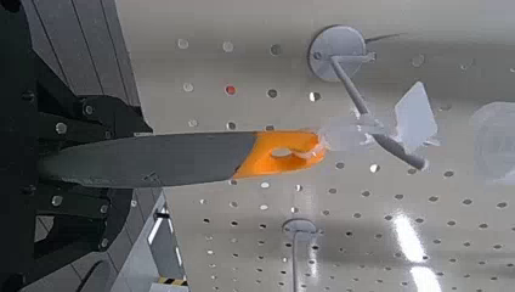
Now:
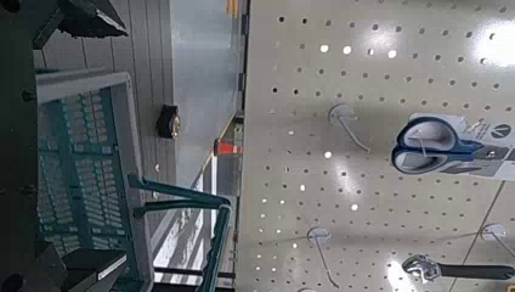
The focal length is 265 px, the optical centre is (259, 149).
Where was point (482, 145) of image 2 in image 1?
out of view
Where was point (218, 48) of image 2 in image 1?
out of view
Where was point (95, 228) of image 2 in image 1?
out of view
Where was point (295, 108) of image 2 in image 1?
[236, 219]
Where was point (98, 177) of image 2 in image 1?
out of view
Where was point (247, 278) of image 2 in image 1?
out of view
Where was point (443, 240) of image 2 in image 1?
out of view
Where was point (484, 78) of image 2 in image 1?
out of view
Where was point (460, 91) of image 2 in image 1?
[478, 211]
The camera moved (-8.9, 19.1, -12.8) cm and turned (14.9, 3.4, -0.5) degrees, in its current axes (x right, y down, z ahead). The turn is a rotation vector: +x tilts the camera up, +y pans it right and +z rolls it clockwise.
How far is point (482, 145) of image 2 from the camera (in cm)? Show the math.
In image 1: out of view, so can't triangulate
Estimated depth ≈ 28.5 cm
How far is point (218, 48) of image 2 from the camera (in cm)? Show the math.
In image 1: out of view, so can't triangulate
Estimated depth ≈ 195.7 cm
